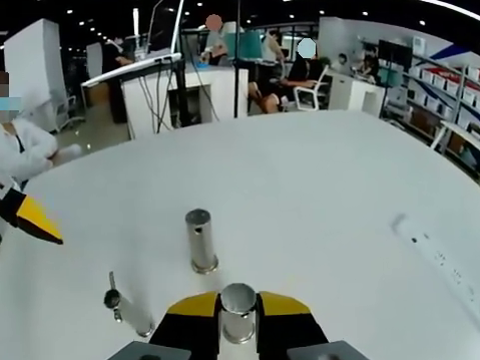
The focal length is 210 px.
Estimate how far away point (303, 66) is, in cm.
190.9
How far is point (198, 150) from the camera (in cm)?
38.4
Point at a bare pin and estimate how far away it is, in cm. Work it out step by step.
Position in the image: (201, 240)
Endpoints: (188, 242), (212, 239)
Size in the image = sqrt((212 - 188)**2 + (242 - 239)**2) = 24 px
Physical size ~ 1.9 cm
Depth = focal length * physical size / size in the image = 210 * 1.9 / 24 = 16.6 cm
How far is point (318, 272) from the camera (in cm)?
18.7
